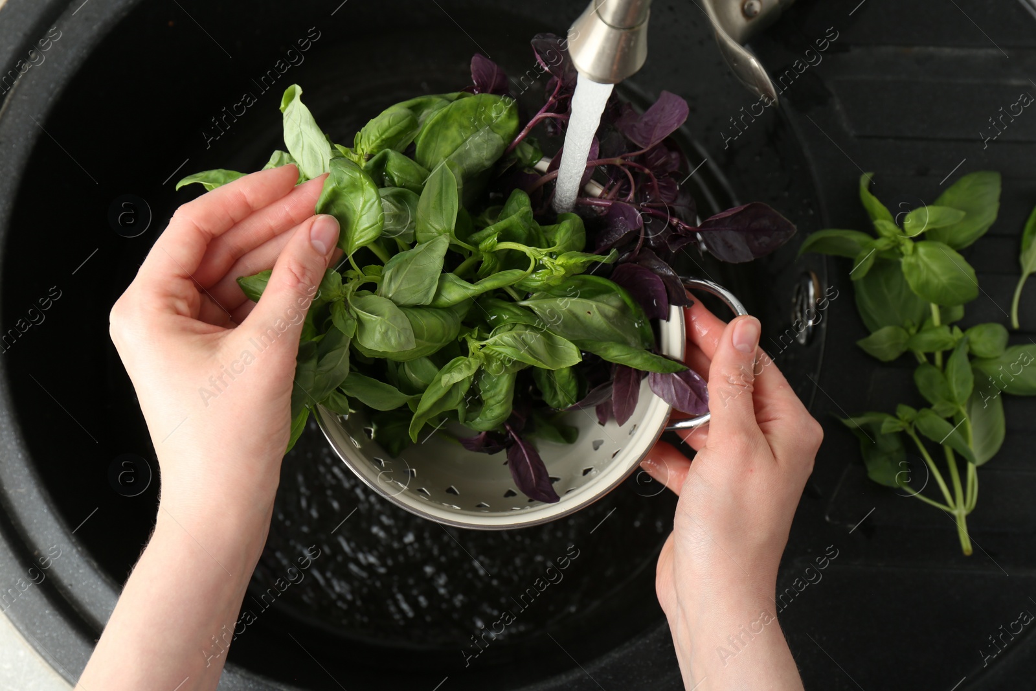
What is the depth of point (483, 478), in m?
0.504
